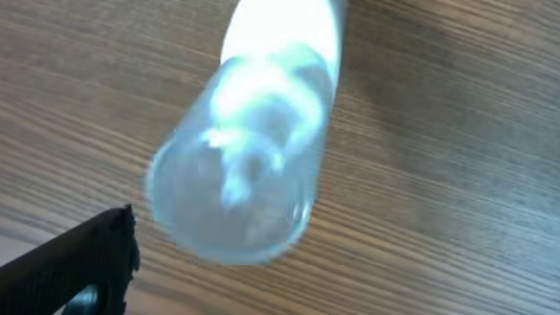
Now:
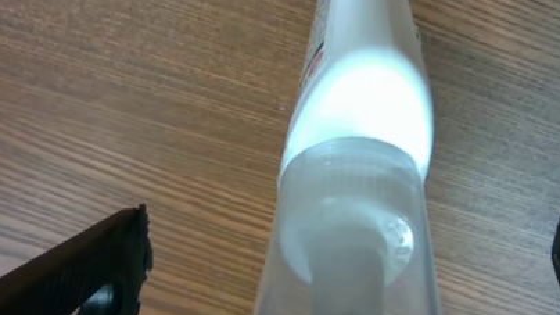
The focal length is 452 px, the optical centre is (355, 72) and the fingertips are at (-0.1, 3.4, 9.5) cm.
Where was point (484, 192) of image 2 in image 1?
[447, 159]
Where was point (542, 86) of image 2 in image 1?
[486, 51]
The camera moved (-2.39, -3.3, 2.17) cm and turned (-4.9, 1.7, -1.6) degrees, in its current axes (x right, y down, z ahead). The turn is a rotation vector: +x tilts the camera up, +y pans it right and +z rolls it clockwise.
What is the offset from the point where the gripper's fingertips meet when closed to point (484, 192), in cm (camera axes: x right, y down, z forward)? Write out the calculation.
Same point in image 1: (447, 159)
Lens distortion: small
With the camera's turn undone = (447, 159) rotated by (4.9, -1.7, 1.6) degrees = (430, 121)
Parallax in y = 121 - 192 = -71 px
Pixels from centre = 121 - 72 = 49 px
Depth = (focal length × move down - pixels from centre × move ahead) / parallax = (452 × (-3.3) - 49 × 2.17) / (-71) = (-1491.6 - 106.33) / (-71) = -1597.93 / (-71) = 22.5 cm
Right of the camera = (x - centre x) × depth / focal length = (484 - 355) × 22.5 / 452 = 6.4 cm
Down from the camera = (y - centre y) × depth / focal length = (192 - 72) × 22.5 / 452 = 6.0 cm
Offset = (right, down, depth) - fingertips = (6.4, 6.0, 22.5) - (-0.1, 3.4, 9.5) = (6.5, 2.6, 13.0) cm
Between the fingers? no
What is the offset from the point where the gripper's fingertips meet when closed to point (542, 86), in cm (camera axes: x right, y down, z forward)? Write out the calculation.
Same point in image 1: (486, 51)
Lens distortion: small
With the camera's turn undone = (486, 51) rotated by (4.9, -1.7, 1.6) degrees = (474, 16)
Parallax in y = 16 - 86 = -70 px
Pixels from centre = 16 - 72 = -56 px
Depth = (focal length × move down - pixels from centre × move ahead) / parallax = (452 × (-3.3) - (-56) × 2.17) / (-70) = (-1491.6 - (-121.52)) / (-70) = -1370.08 / (-70) = 19.6 cm
Right of the camera = (x - centre x) × depth / focal length = (542 - 355) × 19.6 / 452 = 8.1 cm
Down from the camera = (y - centre y) × depth / focal length = (86 - 72) × 19.6 / 452 = 0.6 cm
Offset = (right, down, depth) - fingertips = (8.1, 0.6, 19.6) - (-0.1, 3.4, 9.5) = (8.2, -2.8, 10.1) cm
Between the fingers? no
